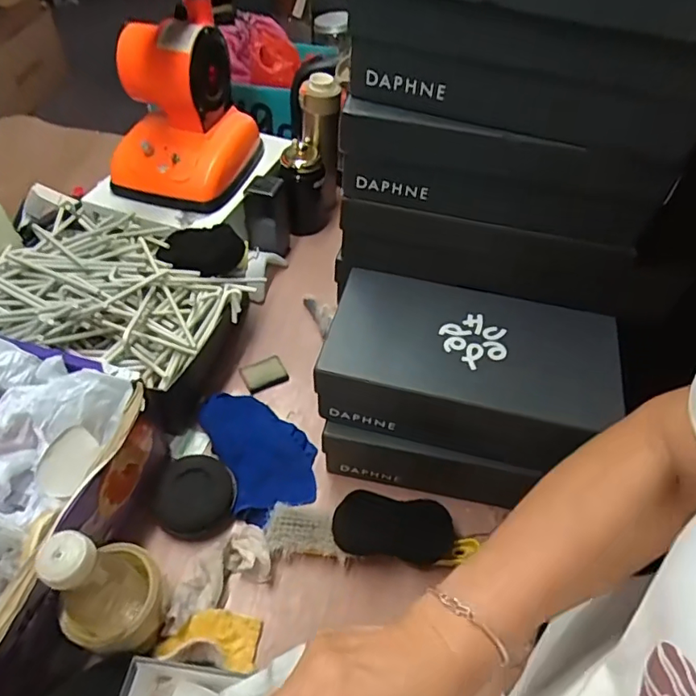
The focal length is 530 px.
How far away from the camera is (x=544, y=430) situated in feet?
1.662

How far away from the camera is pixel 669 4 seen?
1.117 ft

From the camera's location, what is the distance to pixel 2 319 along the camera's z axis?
2.136 ft

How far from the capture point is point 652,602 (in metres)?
0.262

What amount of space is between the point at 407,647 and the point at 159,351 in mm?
495

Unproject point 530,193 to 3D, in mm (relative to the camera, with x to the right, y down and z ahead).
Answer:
(166, -141, 487)

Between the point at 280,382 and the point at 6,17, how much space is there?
53.56 inches

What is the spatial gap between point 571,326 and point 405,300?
18.0 cm

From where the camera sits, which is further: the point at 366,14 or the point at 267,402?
the point at 267,402

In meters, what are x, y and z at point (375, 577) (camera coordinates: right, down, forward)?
(0.030, 0.248, 0.576)

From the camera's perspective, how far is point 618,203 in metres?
0.483

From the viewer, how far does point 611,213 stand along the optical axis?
49.3 cm

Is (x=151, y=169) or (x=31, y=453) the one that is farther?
(x=151, y=169)

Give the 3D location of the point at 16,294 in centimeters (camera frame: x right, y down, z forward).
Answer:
(-40.7, -6.6, 65.6)

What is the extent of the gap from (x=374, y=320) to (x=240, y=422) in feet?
0.722

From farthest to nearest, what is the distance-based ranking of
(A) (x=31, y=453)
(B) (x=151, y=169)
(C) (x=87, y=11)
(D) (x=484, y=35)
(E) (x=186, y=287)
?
1. (C) (x=87, y=11)
2. (B) (x=151, y=169)
3. (E) (x=186, y=287)
4. (A) (x=31, y=453)
5. (D) (x=484, y=35)

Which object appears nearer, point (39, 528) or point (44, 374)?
point (39, 528)

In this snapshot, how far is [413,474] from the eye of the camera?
623mm

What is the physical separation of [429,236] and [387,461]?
0.254 metres

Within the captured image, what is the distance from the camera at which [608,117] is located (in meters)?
0.425

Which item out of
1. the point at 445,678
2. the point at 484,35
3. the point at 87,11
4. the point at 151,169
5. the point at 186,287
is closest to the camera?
the point at 445,678

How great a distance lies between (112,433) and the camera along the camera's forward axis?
0.548 metres
